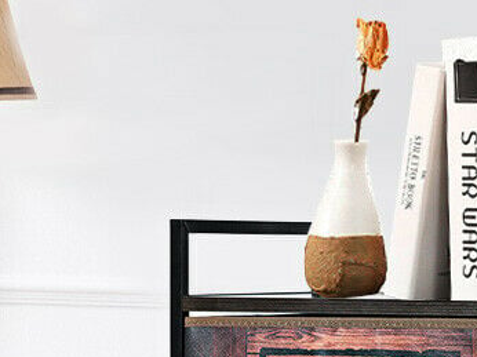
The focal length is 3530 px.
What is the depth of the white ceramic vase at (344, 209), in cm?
497.2
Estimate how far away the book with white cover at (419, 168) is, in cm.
498.3
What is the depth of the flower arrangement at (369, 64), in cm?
496.9
